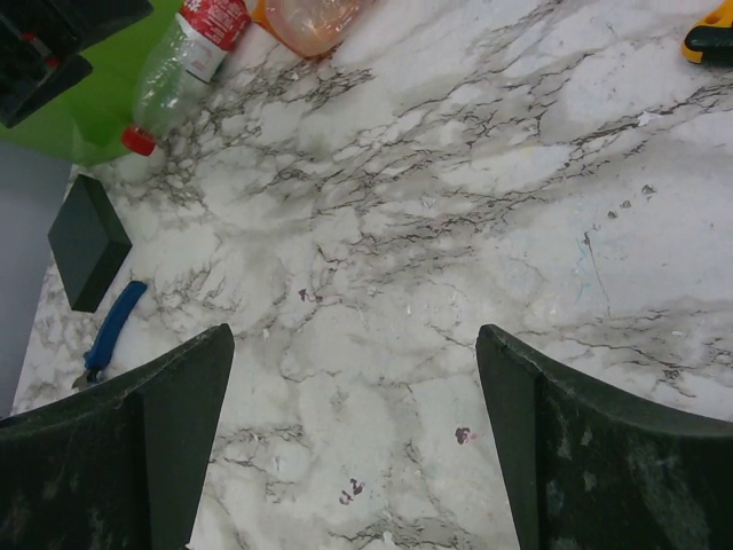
Of pixel (45, 214) and pixel (603, 256), the one farther from the camera is pixel (45, 214).
As the crow flies, pixel (45, 214) to pixel (554, 26) is 73 centimetres.
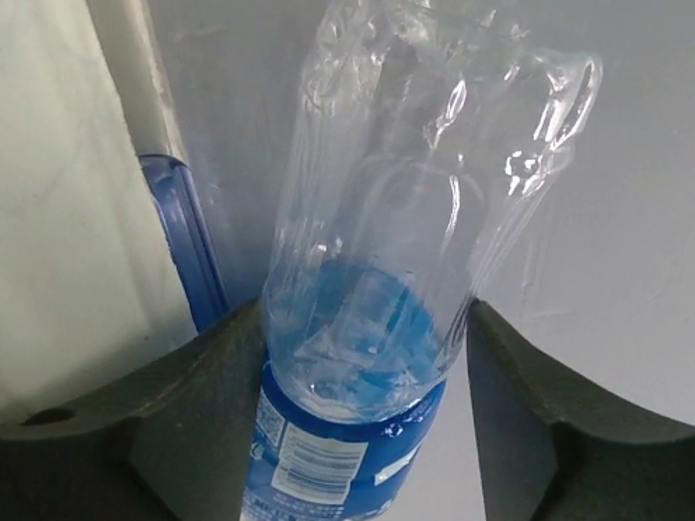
Of pixel (545, 388) and pixel (660, 51), the one farther from the camera is pixel (660, 51).
As the crow flies, pixel (181, 79) to pixel (568, 171) is 11 centimetres.
